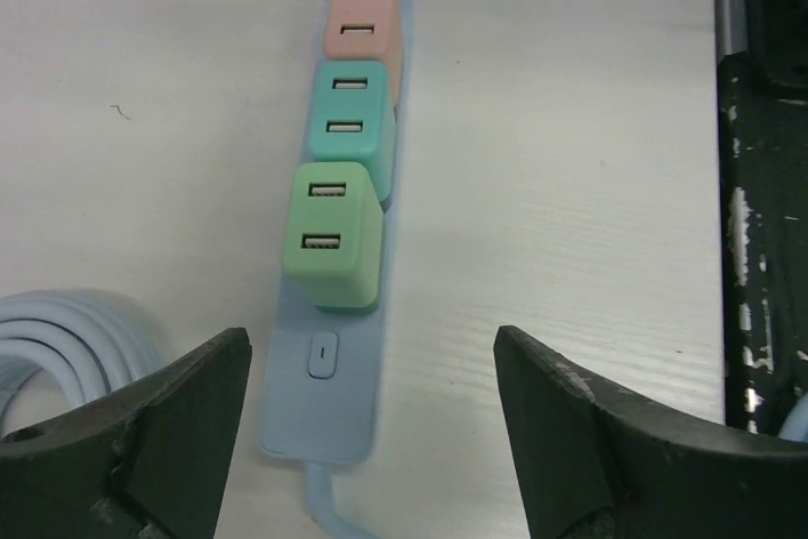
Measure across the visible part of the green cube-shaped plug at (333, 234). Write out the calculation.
Actual size: about 5.2 cm
Endpoints: (330, 311), (336, 163)
Apparent size = sqrt((336 - 330)^2 + (311 - 163)^2) = 148 px
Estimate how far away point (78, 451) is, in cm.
6.4
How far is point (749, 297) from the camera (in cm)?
20.6
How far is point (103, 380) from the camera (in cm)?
18.0
